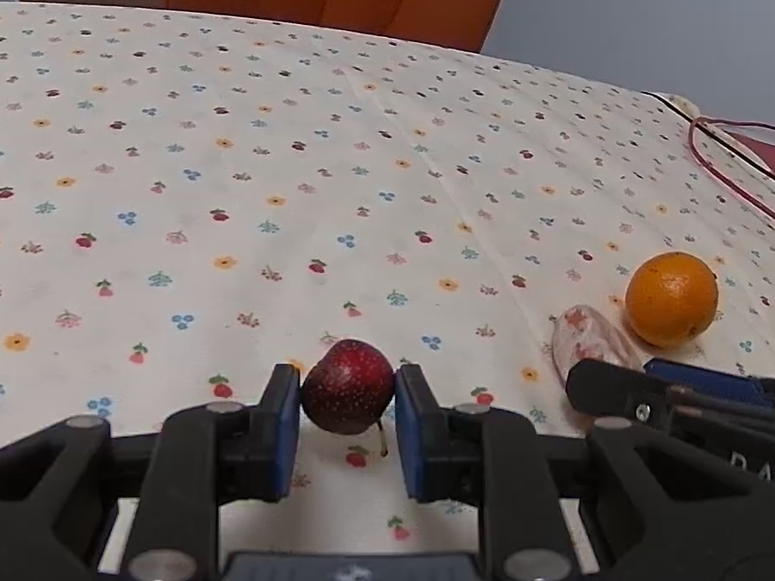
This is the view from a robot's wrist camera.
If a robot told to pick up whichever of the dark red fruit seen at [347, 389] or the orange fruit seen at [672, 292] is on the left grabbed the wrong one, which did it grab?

the orange fruit

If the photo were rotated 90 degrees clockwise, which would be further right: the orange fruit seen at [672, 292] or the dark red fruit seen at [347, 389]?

the orange fruit

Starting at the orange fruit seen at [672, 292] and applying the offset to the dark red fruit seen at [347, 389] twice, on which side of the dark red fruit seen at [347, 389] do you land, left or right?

left

